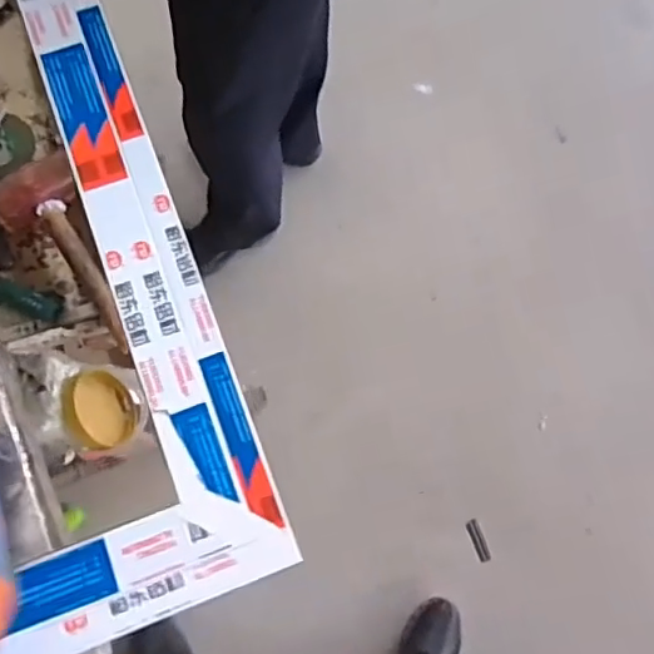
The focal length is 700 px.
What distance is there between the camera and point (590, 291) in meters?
2.08

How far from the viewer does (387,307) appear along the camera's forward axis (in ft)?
6.81

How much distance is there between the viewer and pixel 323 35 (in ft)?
4.16

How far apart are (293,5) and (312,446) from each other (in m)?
0.99

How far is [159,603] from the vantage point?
0.56m

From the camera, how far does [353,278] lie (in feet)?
6.71

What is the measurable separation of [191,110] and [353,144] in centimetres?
94.3

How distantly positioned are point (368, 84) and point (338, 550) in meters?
1.20

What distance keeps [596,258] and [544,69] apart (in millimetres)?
552

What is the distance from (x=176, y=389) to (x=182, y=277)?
0.10 metres

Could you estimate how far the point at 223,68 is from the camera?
3.092 feet

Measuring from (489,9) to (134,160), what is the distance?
1.48m

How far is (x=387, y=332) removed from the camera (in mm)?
2062

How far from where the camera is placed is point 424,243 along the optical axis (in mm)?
2028

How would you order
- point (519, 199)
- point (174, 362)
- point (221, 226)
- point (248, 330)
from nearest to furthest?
1. point (174, 362)
2. point (221, 226)
3. point (248, 330)
4. point (519, 199)

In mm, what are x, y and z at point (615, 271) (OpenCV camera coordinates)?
(812, -162, 2009)

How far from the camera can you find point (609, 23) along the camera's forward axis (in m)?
1.77

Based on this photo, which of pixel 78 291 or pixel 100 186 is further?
pixel 78 291

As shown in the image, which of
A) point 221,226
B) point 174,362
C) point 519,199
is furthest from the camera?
point 519,199

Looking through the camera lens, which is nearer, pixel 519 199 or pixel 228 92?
pixel 228 92

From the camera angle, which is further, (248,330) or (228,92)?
(248,330)

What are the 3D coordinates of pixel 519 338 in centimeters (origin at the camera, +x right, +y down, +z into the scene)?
(56.7, 3.1, 210.8)

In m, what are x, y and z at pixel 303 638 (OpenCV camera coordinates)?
(-0.051, 0.651, 1.506)
